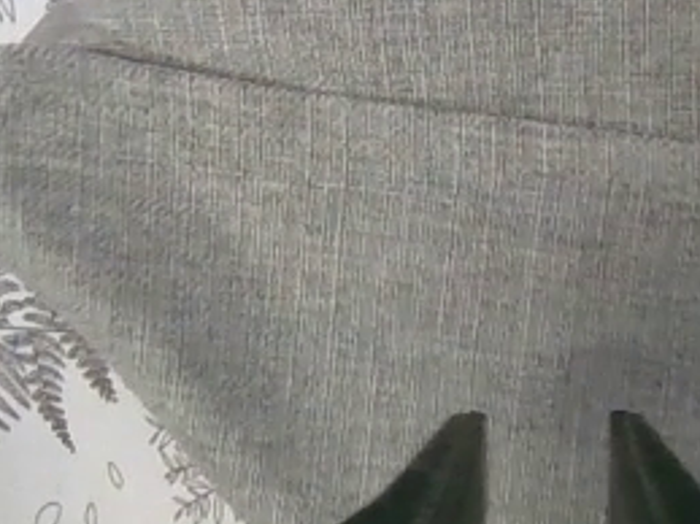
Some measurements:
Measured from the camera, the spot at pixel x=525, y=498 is 18.7 centimeters away.
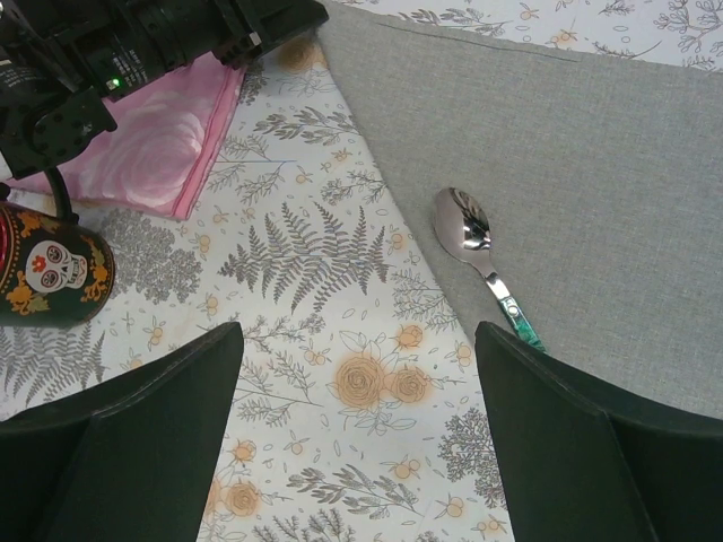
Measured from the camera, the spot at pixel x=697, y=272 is 32.9 centimeters away.
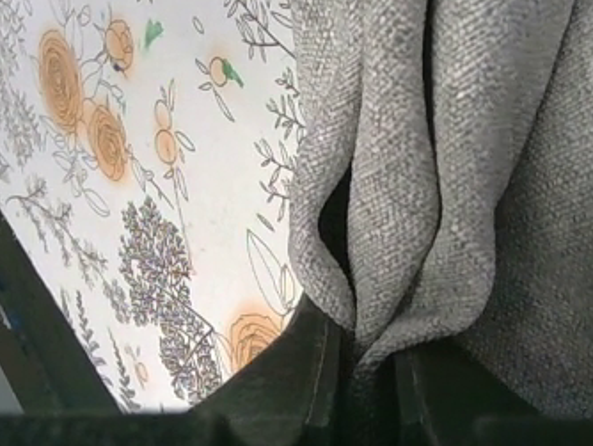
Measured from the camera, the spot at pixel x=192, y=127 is 20.9 centimeters away.
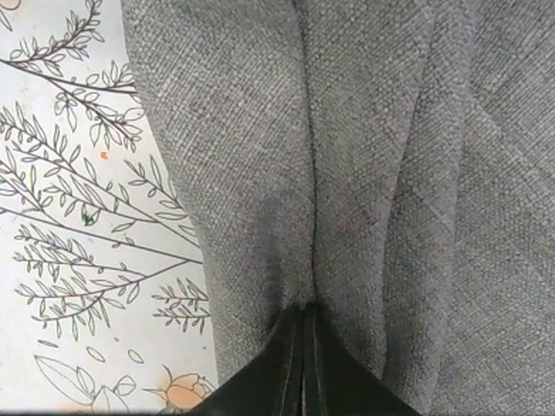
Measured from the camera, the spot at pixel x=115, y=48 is 14.6 centimeters away.
